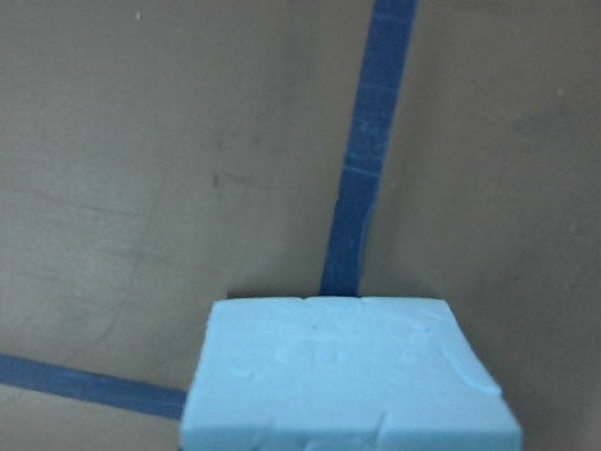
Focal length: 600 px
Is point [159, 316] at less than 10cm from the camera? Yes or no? no
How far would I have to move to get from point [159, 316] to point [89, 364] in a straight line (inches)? around 1.1in
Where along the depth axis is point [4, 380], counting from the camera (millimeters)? around 176mm
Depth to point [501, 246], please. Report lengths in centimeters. around 15.3cm
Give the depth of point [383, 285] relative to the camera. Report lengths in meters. around 0.159m
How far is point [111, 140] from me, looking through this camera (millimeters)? around 154mm
